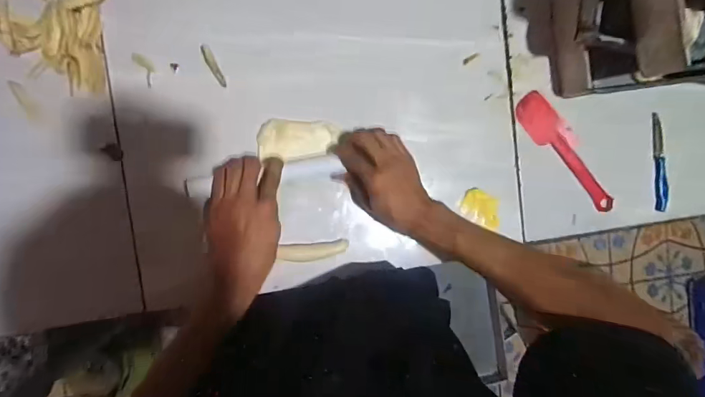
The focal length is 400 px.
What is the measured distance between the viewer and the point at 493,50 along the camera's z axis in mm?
525

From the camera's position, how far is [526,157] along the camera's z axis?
0.536 m

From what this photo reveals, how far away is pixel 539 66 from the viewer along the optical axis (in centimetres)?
53.6

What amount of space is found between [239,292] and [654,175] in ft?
1.892

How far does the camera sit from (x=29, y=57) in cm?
44.1

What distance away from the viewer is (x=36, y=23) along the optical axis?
17.30 inches

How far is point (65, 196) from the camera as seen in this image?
1.511ft

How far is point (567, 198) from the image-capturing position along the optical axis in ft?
1.796

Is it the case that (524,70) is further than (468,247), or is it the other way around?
(524,70)

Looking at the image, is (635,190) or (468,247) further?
(635,190)

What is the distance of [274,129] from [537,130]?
1.151ft

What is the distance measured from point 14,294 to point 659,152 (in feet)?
2.713

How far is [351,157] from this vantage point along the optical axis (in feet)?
1.511

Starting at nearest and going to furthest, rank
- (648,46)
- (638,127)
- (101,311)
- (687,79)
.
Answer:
(648,46) → (101,311) → (687,79) → (638,127)

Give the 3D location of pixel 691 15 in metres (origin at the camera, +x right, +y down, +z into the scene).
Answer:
(0.367, -0.198, 0.431)

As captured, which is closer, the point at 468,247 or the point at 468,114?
the point at 468,247

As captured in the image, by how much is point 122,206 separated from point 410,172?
346 millimetres

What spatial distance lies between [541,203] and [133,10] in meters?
0.565

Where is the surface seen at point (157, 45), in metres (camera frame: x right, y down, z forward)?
(-0.227, -0.178, 0.463)

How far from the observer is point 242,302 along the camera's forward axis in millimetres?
419

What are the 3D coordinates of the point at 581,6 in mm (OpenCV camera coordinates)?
(272, -229, 474)

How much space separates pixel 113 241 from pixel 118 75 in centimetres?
19.5

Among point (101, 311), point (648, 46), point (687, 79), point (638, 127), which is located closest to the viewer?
point (648, 46)
